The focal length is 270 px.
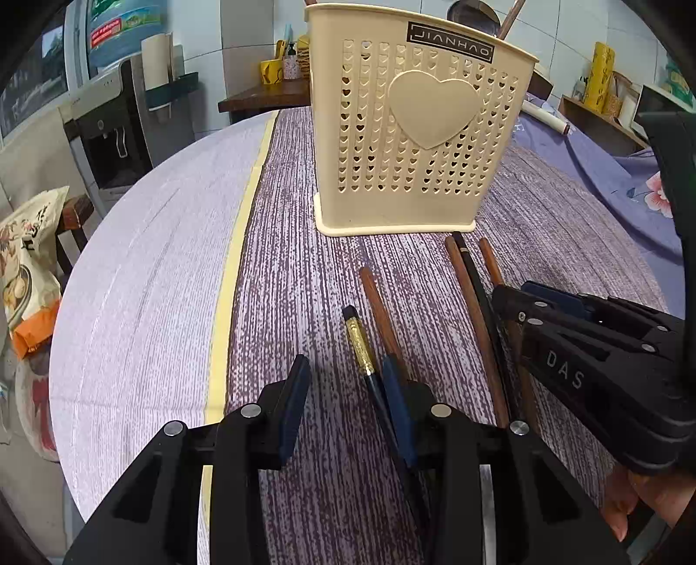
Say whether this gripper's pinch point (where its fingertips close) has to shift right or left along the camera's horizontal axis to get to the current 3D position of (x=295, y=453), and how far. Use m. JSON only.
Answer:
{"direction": "left", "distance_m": 0.023}

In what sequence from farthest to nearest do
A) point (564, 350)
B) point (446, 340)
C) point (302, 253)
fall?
1. point (302, 253)
2. point (446, 340)
3. point (564, 350)

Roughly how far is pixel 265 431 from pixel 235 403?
0.178ft

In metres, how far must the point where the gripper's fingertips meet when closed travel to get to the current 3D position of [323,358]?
0.012

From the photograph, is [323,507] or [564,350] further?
[323,507]

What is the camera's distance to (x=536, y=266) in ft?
0.602

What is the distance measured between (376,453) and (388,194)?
0.154 meters

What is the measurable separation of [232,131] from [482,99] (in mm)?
376

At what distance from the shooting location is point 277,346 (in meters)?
0.136

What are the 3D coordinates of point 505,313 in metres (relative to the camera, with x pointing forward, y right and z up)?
(0.136, 0.092, -0.012)

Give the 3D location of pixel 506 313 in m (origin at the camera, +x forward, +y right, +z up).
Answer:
(0.134, 0.092, -0.012)

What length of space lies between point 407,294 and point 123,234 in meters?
0.268

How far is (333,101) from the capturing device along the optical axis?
113mm

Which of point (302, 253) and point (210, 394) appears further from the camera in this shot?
point (302, 253)

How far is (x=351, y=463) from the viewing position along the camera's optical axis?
0.101 m

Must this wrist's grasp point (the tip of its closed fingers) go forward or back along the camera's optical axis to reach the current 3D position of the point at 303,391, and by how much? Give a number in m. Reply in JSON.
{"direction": "back", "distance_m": 0.024}

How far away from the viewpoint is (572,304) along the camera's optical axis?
113 millimetres

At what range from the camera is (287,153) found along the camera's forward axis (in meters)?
0.283

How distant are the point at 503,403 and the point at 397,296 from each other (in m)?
0.089

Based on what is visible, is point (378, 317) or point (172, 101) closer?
point (378, 317)

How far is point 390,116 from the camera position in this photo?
0.405 ft

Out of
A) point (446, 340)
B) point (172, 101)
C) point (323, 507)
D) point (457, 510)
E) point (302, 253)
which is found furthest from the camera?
point (172, 101)

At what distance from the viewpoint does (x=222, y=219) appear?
7.90 inches

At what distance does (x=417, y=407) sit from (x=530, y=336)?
0.047 m

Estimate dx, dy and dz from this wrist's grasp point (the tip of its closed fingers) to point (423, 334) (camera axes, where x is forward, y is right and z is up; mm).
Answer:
(12, 42, 11)

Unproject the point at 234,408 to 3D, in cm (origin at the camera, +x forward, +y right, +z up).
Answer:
(11.3, -5.5, -5.6)

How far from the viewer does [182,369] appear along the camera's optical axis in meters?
0.122
